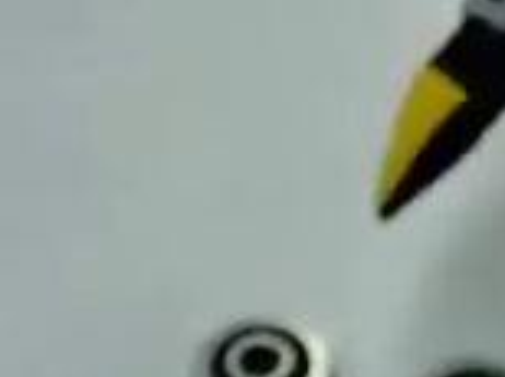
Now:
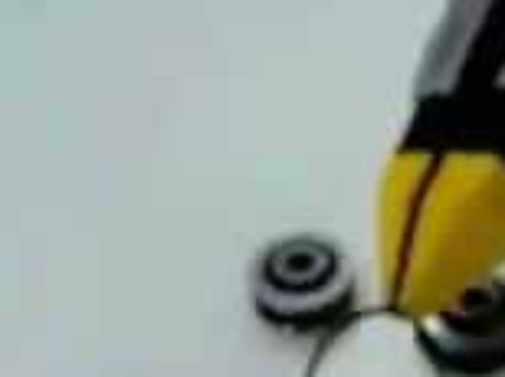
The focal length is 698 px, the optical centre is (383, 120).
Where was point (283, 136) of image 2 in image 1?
[221, 168]
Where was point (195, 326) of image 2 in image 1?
out of view
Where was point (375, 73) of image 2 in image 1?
[326, 84]
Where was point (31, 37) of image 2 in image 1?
out of view
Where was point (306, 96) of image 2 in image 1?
[246, 115]
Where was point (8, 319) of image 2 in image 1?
out of view
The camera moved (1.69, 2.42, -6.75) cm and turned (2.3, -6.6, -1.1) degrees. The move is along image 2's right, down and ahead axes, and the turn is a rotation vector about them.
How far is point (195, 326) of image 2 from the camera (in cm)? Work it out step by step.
Match in image 1: out of view, so can't triangulate
Estimated depth ≈ 26.7 cm
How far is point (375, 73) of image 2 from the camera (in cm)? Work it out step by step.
Match in image 1: (326, 84)
Lens distortion: small
Without the rotation = (326, 84) rotated by (-2.3, 6.6, 1.1) degrees = (407, 112)
Shift in y = 112 - 73 = 39 px
Pixels from centre = 112 - 120 = -8 px
Depth = (focal length × move down - pixels from centre × move ahead) / shift = (698 × 2.42 - (-8) × (-6.75)) / 39 = (1689.16 - 54) / 39 = 1635.16 / 39 = 41.9 cm
